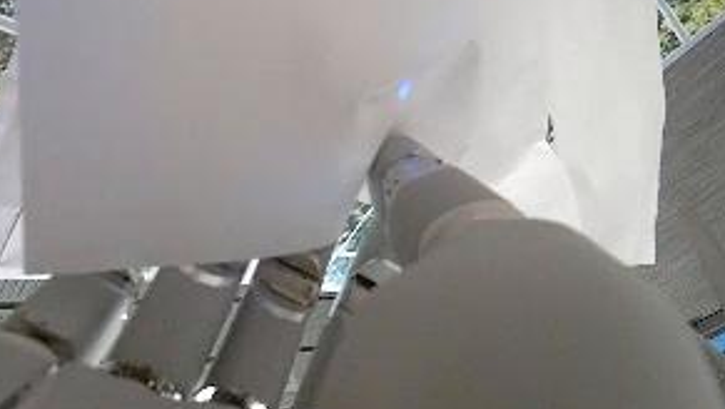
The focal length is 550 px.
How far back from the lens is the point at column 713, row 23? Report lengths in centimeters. approximately 97 centimeters
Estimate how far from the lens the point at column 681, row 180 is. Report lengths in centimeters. approximately 189 centimeters
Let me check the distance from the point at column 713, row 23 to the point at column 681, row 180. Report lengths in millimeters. approximately 1047 millimeters
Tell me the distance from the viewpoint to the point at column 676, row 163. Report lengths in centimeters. approximately 190 centimeters
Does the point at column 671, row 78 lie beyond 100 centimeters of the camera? yes
